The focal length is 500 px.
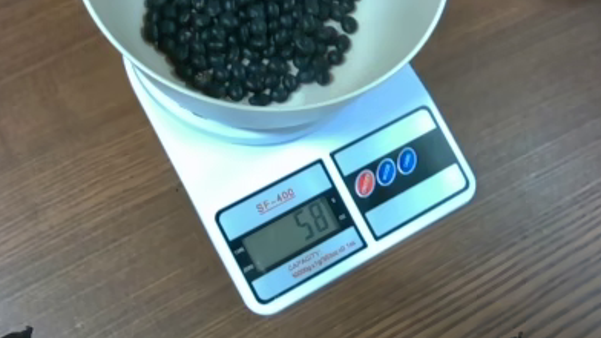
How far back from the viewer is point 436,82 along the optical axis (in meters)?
0.330

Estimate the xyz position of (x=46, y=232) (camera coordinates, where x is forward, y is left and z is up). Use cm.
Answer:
(27.1, 14.2, -3.6)

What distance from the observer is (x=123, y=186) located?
284 millimetres

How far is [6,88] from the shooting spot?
0.290 metres

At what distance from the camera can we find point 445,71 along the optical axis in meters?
0.333

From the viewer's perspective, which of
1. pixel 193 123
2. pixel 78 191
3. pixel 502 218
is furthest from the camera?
pixel 502 218

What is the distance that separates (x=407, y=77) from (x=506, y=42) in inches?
3.73

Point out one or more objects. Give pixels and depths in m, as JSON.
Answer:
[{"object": "bowl", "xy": [413, 2], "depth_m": 0.247}, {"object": "scale", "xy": [304, 223], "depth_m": 0.272}]

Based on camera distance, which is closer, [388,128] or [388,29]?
[388,29]

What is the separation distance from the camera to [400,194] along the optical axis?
0.286 meters

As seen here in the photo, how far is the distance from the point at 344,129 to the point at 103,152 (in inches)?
5.54

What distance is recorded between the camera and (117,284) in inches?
10.56

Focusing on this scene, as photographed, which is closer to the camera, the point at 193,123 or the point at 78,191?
the point at 193,123

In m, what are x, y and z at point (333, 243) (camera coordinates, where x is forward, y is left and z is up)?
(0.273, -0.018, -0.041)

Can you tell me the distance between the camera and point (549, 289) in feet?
0.988

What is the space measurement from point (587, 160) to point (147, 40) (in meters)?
0.282

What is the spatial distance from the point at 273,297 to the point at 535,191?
0.591 ft

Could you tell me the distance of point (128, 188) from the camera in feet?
0.931
